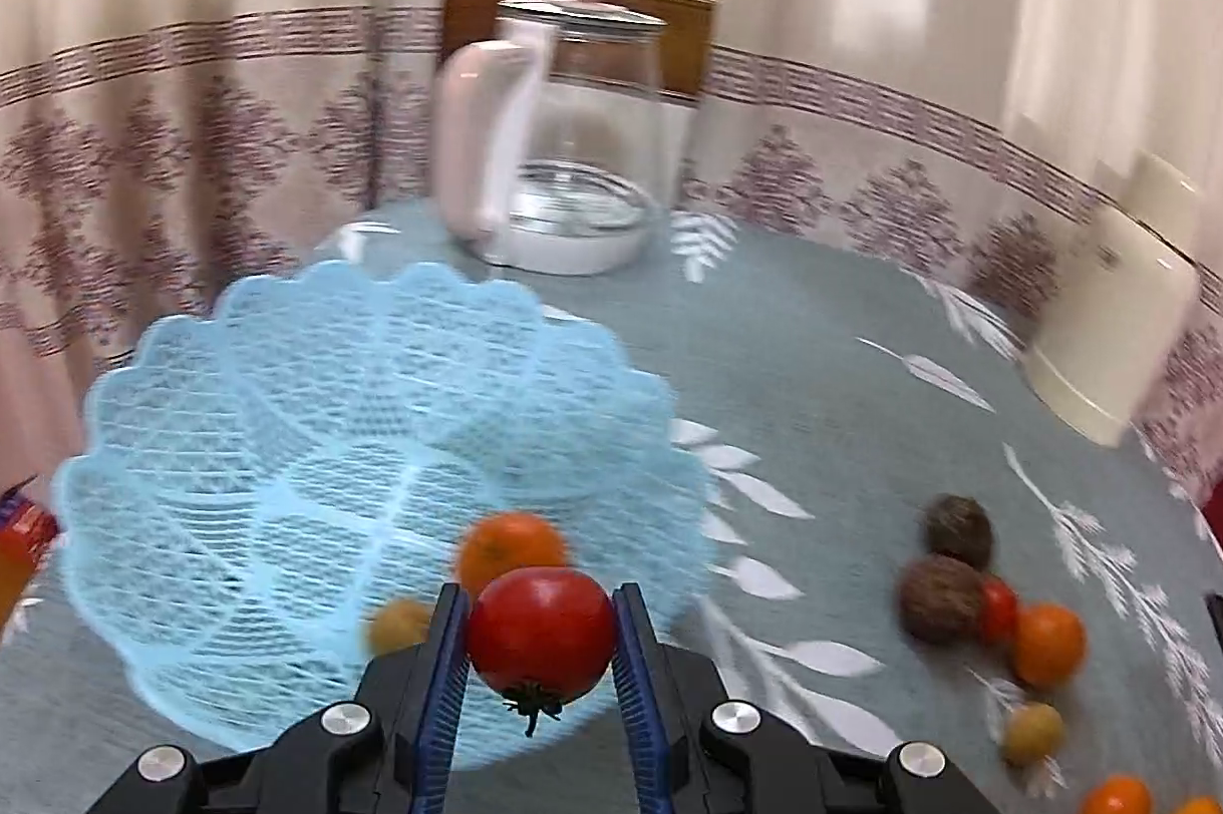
Query: Measured from the camera's view, what's the offset of the red tomato at (539,641) from the light blue basket at (293,459) in left/right, up/down and forward/back?
(A) 0.102 m left, 0.030 m down, 0.139 m back (B) 0.102 m left, 0.030 m up, 0.139 m back (C) 0.102 m right, 0.030 m down, 0.139 m back (D) 0.102 m right, 0.030 m up, 0.139 m back
Result: (C)
Query: Someone wants to drag the light blue basket at (293,459) to the round orange at (505,541). Do they drag it right or left in the picture?
(A) left (B) right
Result: (B)
Query: to bring the round orange at (505,541) to the red tomato at (539,641), closer to camera or farther from camera?
(A) closer (B) farther
Result: (A)
Query: Is the red tomato at (539,641) narrow enough to fit between gripper fingers that open to 0.043 m?
(A) No (B) Yes
Result: (B)
